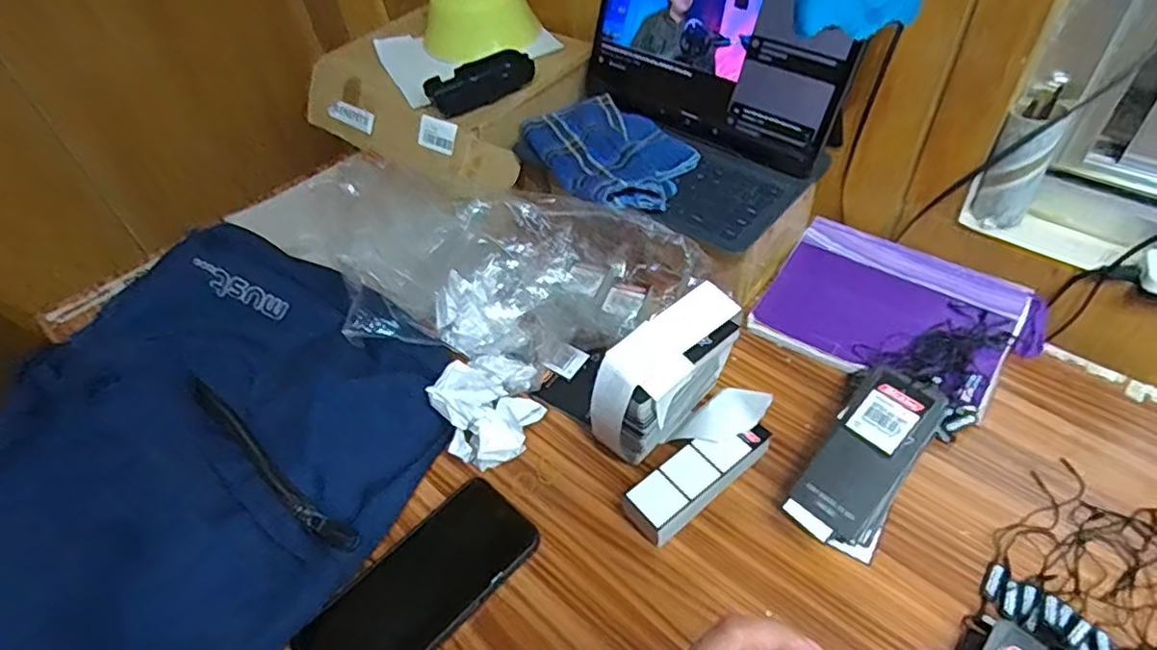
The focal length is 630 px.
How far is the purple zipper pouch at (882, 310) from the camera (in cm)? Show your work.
Edge pixels: (784, 261), (1041, 352)
Actual size ≈ 24.8 cm
Apparent size = √((1041 - 784)² + (352 - 261)²) = 273 px
Depth = focal length × actual size / apparent size = 630 × 24.8 / 273 = 57.2 cm
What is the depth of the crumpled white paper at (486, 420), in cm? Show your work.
Edge pixels: (449, 364), (517, 457)
Actual size ≈ 9.3 cm
Apparent size = √((517 - 449)² + (457 - 364)²) = 115 px
Depth = focal length × actual size / apparent size = 630 × 9.3 / 115 = 50.9 cm
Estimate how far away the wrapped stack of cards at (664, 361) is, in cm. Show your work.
Edge pixels: (725, 293), (597, 441)
Actual size ≈ 15.6 cm
Apparent size = √((725 - 597)² + (441 - 293)²) = 196 px
Depth = focal length × actual size / apparent size = 630 × 15.6 / 196 = 50.1 cm
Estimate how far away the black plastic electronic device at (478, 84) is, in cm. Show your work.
Edge pixels: (429, 102), (534, 61)
Actual size ≈ 11.5 cm
Apparent size = √((534 - 429)² + (102 - 61)²) = 113 px
Depth = focal length × actual size / apparent size = 630 × 11.5 / 113 = 64.1 cm
